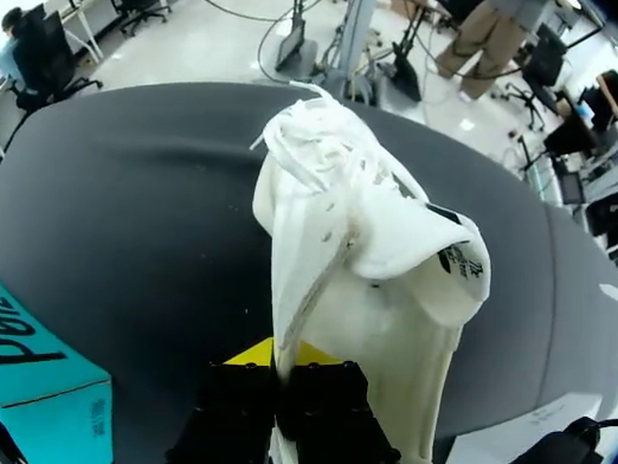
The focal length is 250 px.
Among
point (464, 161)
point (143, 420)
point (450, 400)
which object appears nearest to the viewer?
point (143, 420)

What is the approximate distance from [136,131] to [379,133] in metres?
0.318

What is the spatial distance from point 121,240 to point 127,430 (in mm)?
213

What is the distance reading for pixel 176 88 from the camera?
290mm

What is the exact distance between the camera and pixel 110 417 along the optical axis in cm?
14.2

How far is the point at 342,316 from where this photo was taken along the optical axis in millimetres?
163

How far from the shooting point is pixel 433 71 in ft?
5.230

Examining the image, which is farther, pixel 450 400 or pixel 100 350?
pixel 450 400

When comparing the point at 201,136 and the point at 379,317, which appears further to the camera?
the point at 201,136

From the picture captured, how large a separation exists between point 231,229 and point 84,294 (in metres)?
0.191

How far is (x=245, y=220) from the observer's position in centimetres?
23.4

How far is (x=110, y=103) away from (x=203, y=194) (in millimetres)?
285

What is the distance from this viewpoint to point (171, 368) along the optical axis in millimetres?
180

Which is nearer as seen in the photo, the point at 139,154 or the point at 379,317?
the point at 379,317

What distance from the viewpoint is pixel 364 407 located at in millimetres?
66

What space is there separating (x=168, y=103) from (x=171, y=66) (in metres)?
1.741

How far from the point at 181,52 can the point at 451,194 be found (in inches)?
85.91

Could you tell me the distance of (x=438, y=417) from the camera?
188mm

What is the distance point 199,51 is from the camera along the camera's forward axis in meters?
1.451

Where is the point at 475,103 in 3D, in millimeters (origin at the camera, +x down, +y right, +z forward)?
(-1103, 1445, 1580)

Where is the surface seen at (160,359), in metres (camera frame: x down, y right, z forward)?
(0.119, -0.137, 0.181)

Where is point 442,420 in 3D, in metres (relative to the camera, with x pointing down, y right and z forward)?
(0.202, 0.154, 0.187)

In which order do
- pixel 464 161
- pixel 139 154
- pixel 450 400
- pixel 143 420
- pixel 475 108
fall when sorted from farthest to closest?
pixel 475 108, pixel 464 161, pixel 139 154, pixel 450 400, pixel 143 420
